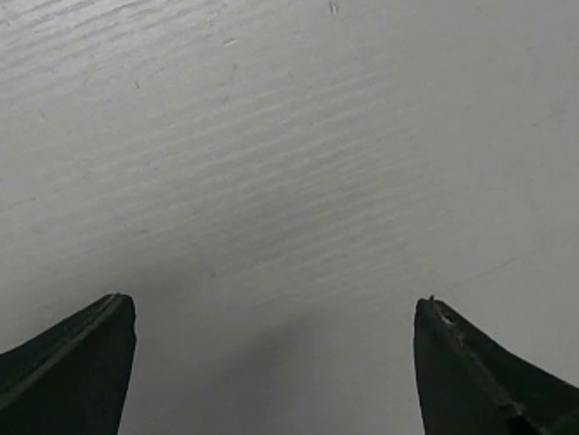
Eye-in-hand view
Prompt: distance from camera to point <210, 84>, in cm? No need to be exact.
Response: 22cm

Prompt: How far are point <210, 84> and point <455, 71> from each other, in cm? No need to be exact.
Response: 8cm

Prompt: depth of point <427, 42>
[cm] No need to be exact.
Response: 23cm

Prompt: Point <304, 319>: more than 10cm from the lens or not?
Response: Yes

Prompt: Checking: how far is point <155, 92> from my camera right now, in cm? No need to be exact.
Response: 22cm

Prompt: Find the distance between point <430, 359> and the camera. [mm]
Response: 128mm

